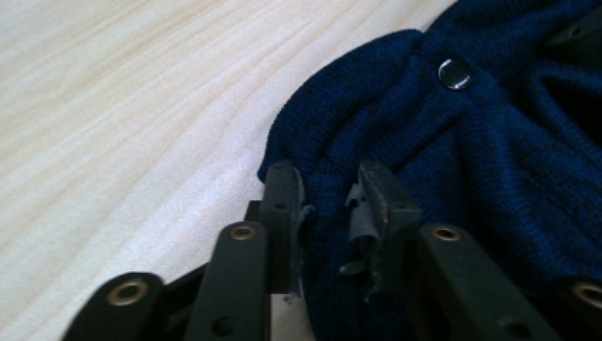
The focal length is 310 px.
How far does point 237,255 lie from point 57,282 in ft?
0.290

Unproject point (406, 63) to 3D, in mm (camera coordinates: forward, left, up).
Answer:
(100, -34, 35)

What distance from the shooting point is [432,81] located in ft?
0.324

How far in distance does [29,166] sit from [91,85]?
0.136ft

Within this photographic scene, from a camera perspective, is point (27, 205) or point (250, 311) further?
point (27, 205)

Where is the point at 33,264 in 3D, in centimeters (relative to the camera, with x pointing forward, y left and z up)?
(10.9, 9.5, -3.4)

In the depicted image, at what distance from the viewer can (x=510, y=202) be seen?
0.246ft

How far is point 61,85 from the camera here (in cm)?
13.5

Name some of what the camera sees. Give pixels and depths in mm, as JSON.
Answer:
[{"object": "garment", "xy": [455, 164], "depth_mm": 88}, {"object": "round metal snap", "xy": [455, 73], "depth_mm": 97}, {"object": "bare counter", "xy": [128, 107], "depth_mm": 131}]

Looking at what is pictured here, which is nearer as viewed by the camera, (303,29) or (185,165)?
(185,165)

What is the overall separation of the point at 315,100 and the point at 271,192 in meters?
0.034

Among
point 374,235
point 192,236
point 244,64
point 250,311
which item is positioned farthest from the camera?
point 244,64

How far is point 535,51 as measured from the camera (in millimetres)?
101

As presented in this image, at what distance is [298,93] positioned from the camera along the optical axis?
0.100 m

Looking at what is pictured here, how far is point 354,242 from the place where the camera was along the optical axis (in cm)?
8.8

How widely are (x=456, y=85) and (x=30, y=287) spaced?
0.518 feet

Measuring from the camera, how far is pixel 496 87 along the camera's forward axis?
0.097m

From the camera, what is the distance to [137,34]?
14.5 cm
